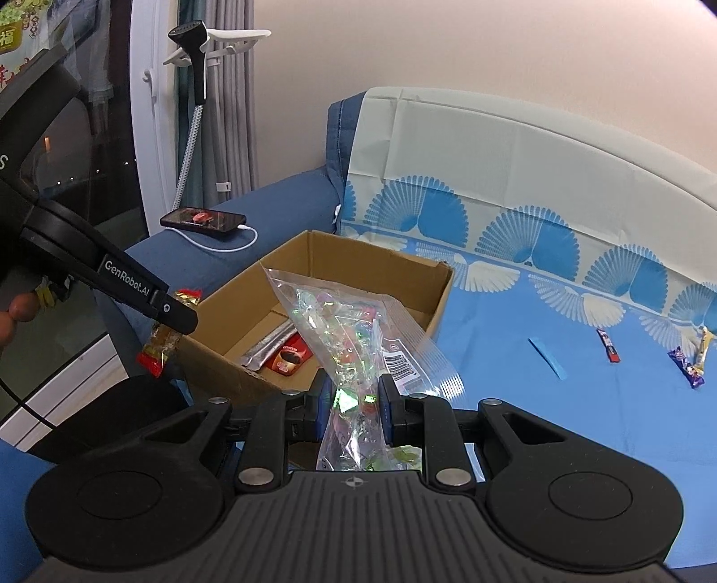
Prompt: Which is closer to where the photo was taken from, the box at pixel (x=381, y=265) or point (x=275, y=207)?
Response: The box at pixel (x=381, y=265)

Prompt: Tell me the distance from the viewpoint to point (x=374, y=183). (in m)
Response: Roughly 0.827m

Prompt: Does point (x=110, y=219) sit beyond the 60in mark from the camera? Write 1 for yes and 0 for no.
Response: 0

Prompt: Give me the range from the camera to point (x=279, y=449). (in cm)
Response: Roughly 6.7cm

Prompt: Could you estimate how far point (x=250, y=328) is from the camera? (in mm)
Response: Roughly 526mm

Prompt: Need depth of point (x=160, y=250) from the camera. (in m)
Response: Roughly 0.467m

